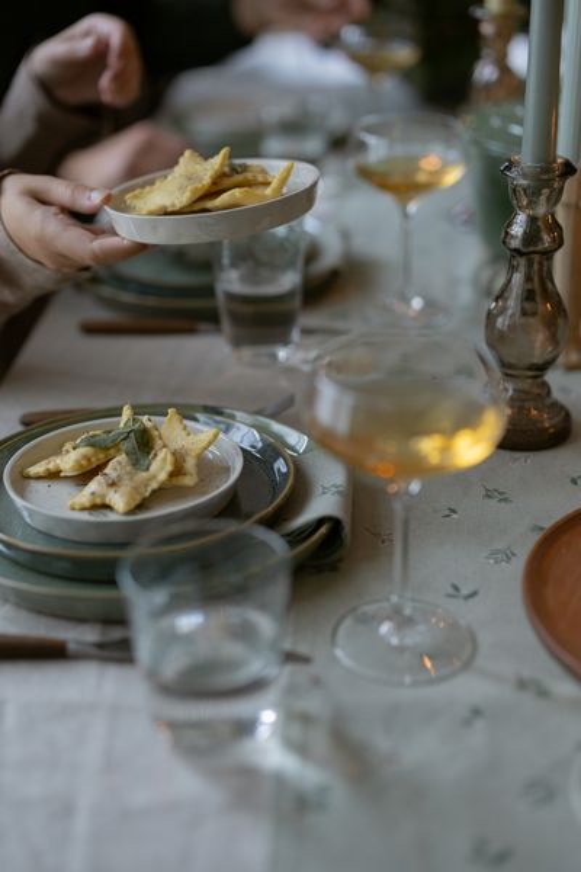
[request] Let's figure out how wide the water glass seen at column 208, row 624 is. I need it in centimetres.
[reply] 7.1 centimeters
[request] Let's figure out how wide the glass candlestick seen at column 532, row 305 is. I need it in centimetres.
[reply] 4.5 centimeters
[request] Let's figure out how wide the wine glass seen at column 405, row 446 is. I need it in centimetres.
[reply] 8.4 centimeters
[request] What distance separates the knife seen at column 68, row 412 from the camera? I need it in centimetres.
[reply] 112.8 centimeters
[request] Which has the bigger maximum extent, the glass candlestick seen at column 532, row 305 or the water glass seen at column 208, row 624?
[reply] the glass candlestick
